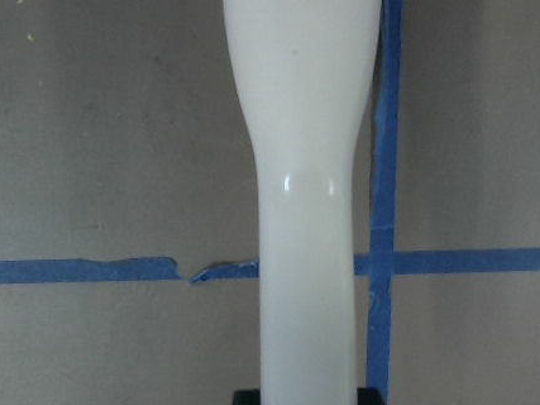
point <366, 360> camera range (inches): 9.9
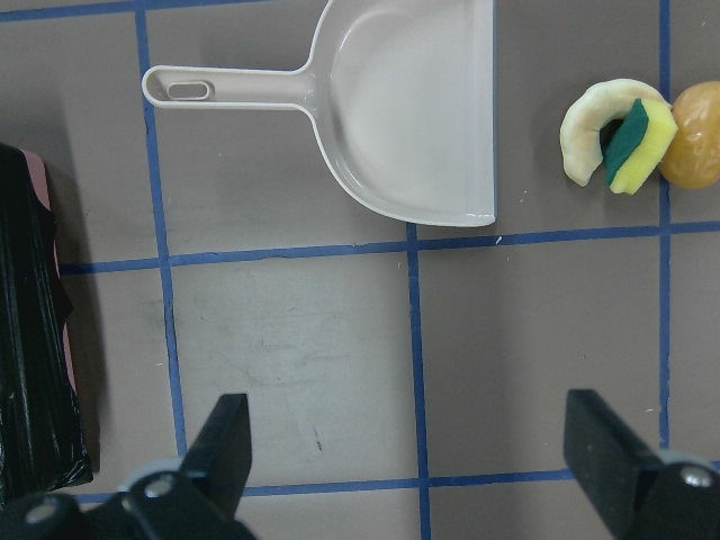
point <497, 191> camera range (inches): 19.3
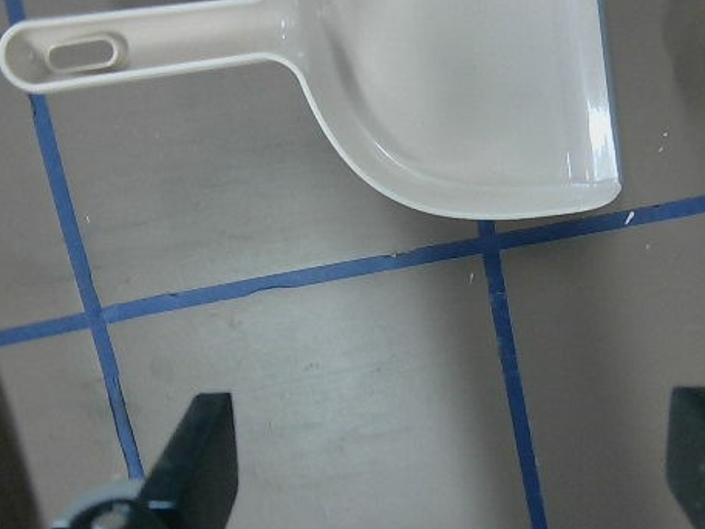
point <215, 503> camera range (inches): 5.2
